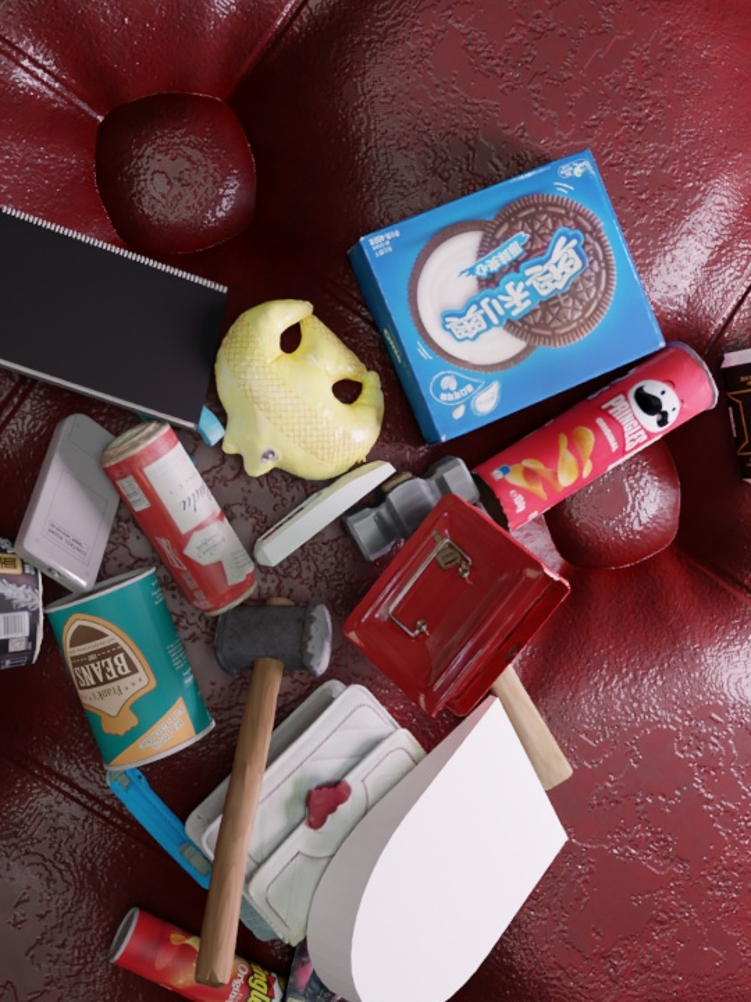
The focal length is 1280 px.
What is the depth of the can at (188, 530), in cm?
109.0
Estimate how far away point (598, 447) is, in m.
1.135
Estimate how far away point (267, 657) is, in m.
1.010
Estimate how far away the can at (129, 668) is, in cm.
107.7
